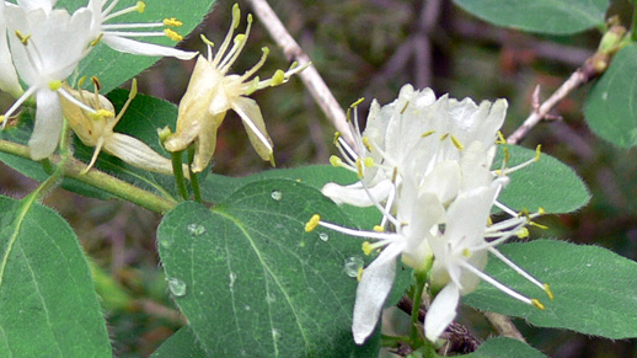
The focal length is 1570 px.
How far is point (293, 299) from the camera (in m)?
0.151
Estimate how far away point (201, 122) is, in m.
0.161
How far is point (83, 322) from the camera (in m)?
0.150
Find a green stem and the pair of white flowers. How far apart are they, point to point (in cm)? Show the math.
Green stem: pixel (21, 149), depth: about 16.9 cm
Pair of white flowers: pixel (429, 201), depth: about 15.3 cm
Gap across the image: about 4.1 cm
Depth gap = 16.9 - 15.3 = 1.6 cm
Straight-line distance = sqrt(gap across the image^2 + depth gap^2) = sqrt(4.1^2 + 1.6^2) = 4.4 cm
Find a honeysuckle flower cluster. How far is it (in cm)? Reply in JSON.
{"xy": [46, 26], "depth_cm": 16.0}
